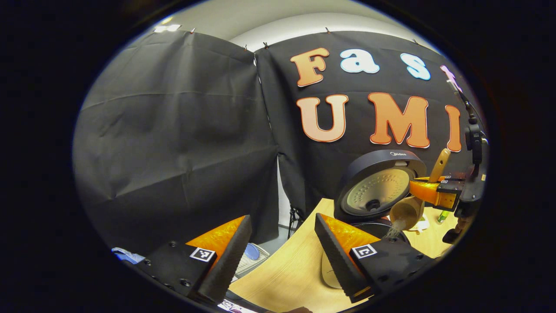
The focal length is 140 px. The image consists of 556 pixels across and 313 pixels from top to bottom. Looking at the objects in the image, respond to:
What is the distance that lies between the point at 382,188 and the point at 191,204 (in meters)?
0.698

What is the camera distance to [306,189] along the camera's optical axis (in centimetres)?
113.5

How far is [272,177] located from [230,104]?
678 mm

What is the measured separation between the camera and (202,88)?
1.754 ft

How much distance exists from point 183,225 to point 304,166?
910mm

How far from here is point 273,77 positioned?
90.6 centimetres

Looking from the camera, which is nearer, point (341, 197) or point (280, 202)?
point (341, 197)

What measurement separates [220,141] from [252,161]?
0.247 m

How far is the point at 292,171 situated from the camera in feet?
3.581

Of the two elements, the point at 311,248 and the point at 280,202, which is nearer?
the point at 311,248

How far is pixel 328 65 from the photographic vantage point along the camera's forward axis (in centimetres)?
64.1

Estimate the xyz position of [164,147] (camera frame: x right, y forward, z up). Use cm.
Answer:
(-44.3, 40.4, 5.3)

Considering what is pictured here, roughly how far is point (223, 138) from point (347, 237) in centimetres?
70.4

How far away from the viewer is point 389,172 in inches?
8.86

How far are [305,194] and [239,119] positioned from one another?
2.845 ft

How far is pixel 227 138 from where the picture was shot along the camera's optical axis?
0.694 m

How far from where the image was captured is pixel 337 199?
29.7 cm

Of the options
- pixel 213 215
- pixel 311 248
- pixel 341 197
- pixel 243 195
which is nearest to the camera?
pixel 341 197

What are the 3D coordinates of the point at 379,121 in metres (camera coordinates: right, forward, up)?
(0.534, 0.565, 0.232)

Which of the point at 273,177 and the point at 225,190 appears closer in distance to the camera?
the point at 225,190

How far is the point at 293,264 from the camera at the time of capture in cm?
36.1

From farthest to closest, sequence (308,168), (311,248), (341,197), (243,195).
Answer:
1. (308,168)
2. (243,195)
3. (311,248)
4. (341,197)

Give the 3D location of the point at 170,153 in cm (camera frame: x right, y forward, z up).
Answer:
(-42.5, 42.8, 2.7)
